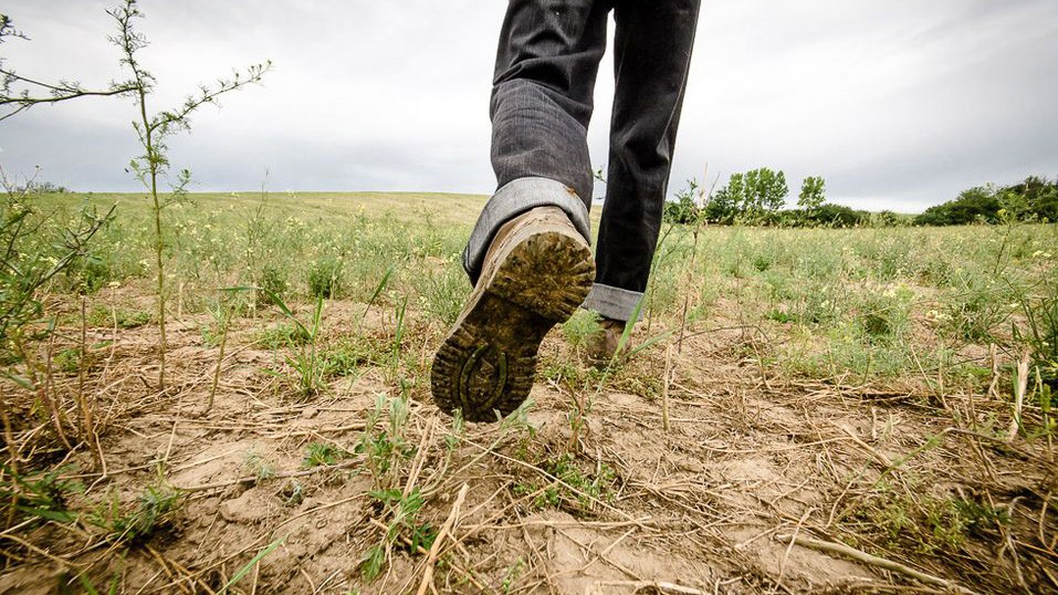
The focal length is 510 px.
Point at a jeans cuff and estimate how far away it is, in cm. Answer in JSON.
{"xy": [515, 207], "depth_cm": 63.7}
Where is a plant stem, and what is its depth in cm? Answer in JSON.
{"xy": [158, 237], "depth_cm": 80.4}
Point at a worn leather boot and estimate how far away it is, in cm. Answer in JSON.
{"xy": [512, 313], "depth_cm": 58.8}
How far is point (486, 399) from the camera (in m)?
0.643
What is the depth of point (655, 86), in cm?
91.8
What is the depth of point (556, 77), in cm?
72.6
